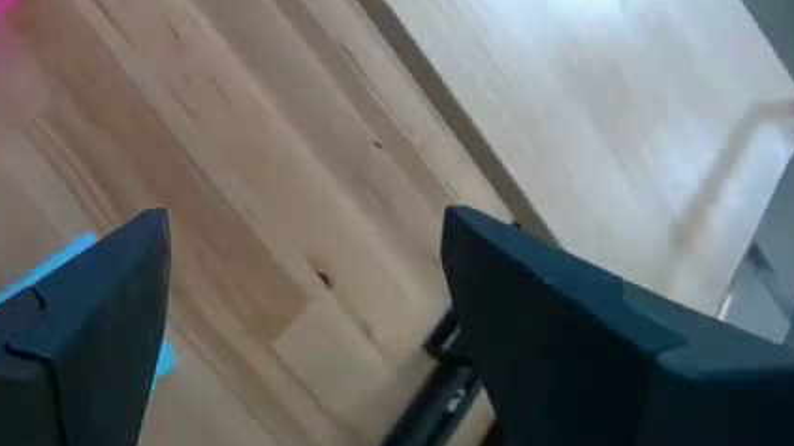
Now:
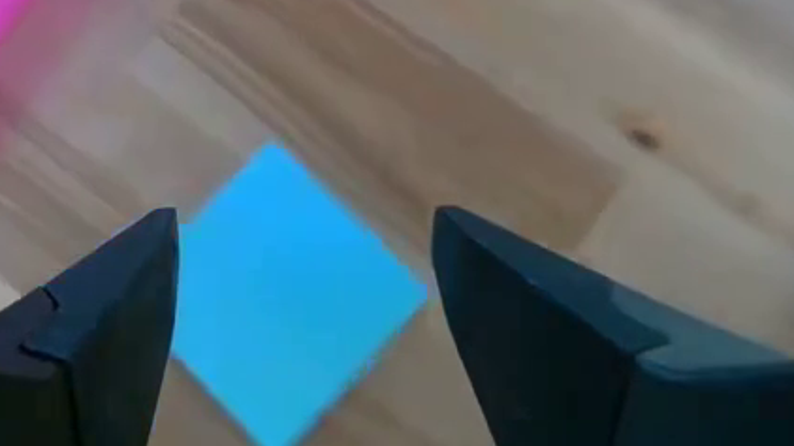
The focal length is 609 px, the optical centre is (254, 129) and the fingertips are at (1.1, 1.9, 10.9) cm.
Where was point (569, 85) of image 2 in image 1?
[291, 234]
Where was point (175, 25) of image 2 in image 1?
[38, 126]
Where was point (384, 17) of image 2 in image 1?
[191, 161]
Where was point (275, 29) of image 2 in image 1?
[114, 150]
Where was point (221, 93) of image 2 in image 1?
[61, 188]
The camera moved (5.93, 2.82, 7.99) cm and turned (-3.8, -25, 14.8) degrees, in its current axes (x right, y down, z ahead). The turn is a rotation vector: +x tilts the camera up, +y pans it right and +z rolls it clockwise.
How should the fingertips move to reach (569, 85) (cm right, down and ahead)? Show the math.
In image 1: (291, 234)
Lens distortion: small
Without the rotation = (291, 234) rotated by (3.8, 25, -14.8) degrees = (605, 152)
Disparity in y = 152 − 85 = 67 px
Pixels from centre = 152 − 129 = 23 px
Depth = (focal length × move down − pixels from centre × move ahead) / disparity = (609 × 2.82 − 23 × 7.99) / 67 = (1717.38 − 183.77) / 67 = 1533.61 / 67 = 22.9 cm
Right of the camera = (x − centre x) × depth / focal length = (569 − 254) × 22.9 / 609 = 11.8 cm
Down from the camera = (y − centre y) × depth / focal length = (85 − 129) × 22.9 / 609 = -1.7 cm
Offset = (right, down, depth) − fingertips = (11.8, -1.7, 22.9) − (1.1, 1.9, 10.9) = (10.7, -3.6, 12.0) cm
Would closing now pinch that exact spot? no
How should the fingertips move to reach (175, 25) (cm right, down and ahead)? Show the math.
In image 1: (38, 126)
Lens distortion: small
Without the rotation = (38, 126) rotated by (3.8, 25, -14.8) degrees = (310, 106)
Disparity in x = 310 − 175 = 135 px
Pixels from centre = 310 − 254 = 56 px
Depth = (focal length × move right − pixels from centre × move ahead) / disparity = (609 × 5.93 − 56 × 7.99) / 135 = (3611.37 − 447.44) / 135 = 3163.93 / 135 = 23.4 cm
Right of the camera = (x − centre x) × depth / focal length = (175 − 254) × 23.4 / 609 = -3.0 cm
Down from the camera = (y − centre y) × depth / focal length = (25 − 129) × 23.4 / 609 = -4.0 cm
Offset = (right, down, depth) − fingertips = (-3.0, -4.0, 23.4) − (1.1, 1.9, 10.9) = (-4.1, -5.9, 12.5) cm
Would closing now pinch that exact spot? no
